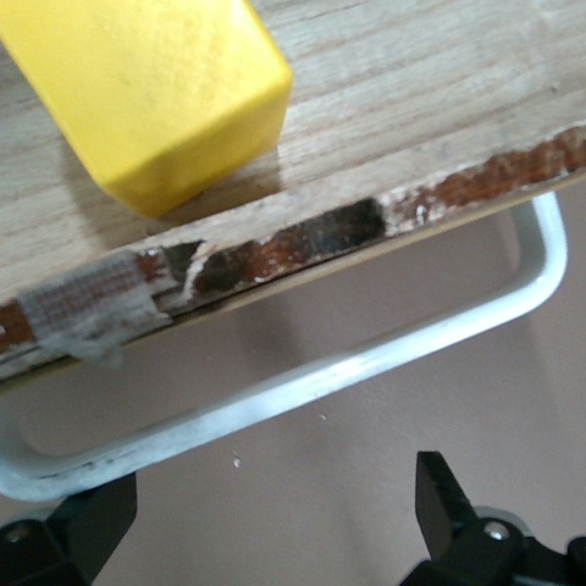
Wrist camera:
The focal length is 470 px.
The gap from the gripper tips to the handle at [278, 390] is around 53 millimetres.
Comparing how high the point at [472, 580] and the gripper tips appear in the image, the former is lower.
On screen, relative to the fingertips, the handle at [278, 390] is higher.
